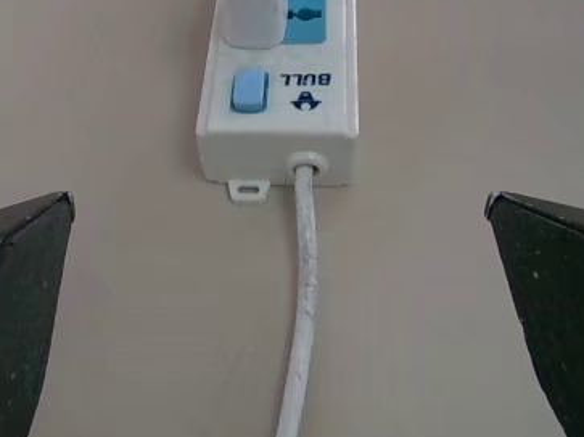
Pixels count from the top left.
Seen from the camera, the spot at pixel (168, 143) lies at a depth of 25.9 centimeters.
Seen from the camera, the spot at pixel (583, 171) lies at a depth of 25.6 centimeters.
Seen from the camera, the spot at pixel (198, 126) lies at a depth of 22.3 centimeters.
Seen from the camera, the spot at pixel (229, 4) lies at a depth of 22.2 centimeters.
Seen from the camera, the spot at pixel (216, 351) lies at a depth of 21.5 centimeters.
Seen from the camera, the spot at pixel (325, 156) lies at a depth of 23.1 centimeters.
